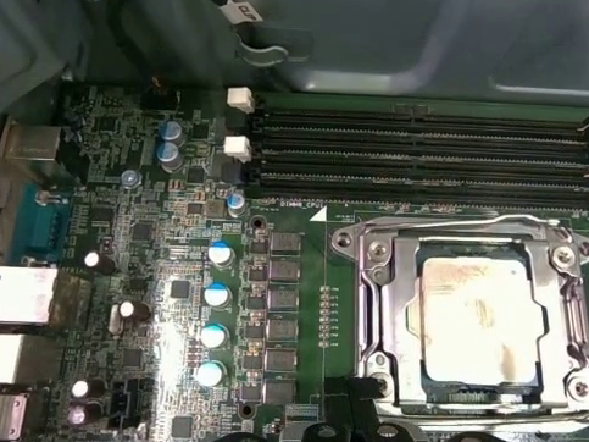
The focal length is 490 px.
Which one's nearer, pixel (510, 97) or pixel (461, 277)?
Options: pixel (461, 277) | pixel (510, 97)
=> pixel (461, 277)
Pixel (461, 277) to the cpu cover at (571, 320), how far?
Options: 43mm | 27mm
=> 43mm
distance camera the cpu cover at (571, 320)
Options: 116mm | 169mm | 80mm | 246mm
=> 169mm
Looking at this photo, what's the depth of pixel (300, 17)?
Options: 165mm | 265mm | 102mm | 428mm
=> 165mm
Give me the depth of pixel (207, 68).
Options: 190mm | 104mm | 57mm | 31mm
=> 190mm
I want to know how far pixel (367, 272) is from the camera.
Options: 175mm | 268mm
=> 175mm
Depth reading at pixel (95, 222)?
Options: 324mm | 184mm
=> 184mm
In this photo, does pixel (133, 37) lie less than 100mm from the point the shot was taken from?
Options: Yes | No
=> No
